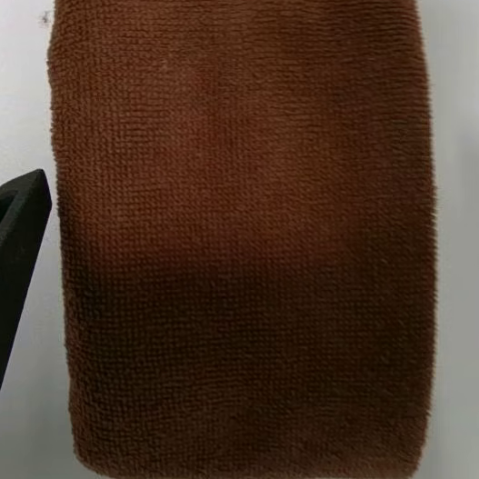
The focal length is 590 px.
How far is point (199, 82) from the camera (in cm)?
12.5
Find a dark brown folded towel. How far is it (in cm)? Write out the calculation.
Position in the image: (240, 111)
Opposite edges: (58, 210), (436, 202)
Size in pixels = √((436 − 58)² + (210 − 202)²) = 378 px
True size ≈ 8.0 cm
Distance = focal length × true size ÷ size in pixels = 590 × 8.0 ÷ 378 = 12.5 cm
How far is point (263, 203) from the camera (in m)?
0.123
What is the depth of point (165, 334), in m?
0.124
